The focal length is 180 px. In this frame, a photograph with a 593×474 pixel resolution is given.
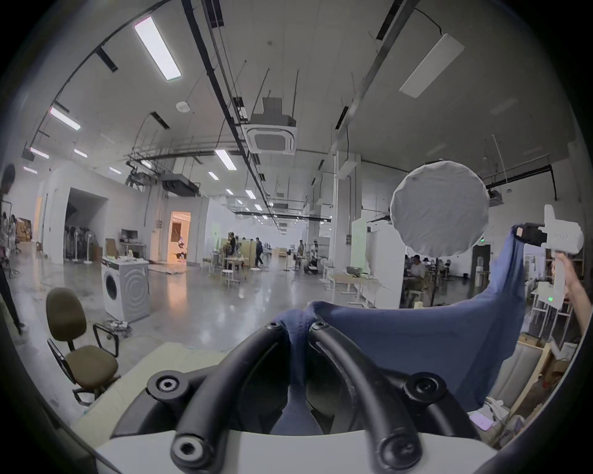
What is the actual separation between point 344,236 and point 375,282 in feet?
9.799

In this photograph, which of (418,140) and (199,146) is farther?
(199,146)

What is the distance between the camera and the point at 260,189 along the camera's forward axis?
285.16 inches

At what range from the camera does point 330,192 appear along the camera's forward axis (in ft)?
25.048

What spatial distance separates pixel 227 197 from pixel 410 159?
27.416 ft

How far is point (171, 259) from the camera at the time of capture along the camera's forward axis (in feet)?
20.576

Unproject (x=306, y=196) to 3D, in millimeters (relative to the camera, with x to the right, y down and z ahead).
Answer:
(472, -2032, 8394)

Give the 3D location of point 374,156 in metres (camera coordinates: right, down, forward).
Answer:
(3.200, -3.352, 6.280)

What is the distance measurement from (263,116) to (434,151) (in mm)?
6338

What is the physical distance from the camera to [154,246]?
5741 millimetres

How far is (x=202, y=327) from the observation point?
87.58 inches

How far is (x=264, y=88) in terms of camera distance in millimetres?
3508

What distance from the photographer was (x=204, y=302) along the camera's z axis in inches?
128.60

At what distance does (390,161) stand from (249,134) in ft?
20.426

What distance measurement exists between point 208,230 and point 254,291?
367.2 centimetres

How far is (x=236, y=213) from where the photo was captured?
8051 millimetres

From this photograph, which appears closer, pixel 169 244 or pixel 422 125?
pixel 422 125

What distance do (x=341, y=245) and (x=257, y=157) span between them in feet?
16.941

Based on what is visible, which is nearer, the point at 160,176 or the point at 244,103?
the point at 244,103

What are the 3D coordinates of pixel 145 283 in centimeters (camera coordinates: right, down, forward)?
(-222.8, 67.2, 189.8)

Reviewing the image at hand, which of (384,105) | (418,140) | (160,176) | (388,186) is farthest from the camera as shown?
(388,186)

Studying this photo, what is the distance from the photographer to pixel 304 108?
428.9 centimetres

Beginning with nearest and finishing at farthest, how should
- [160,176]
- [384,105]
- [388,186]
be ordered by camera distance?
[384,105] → [160,176] → [388,186]
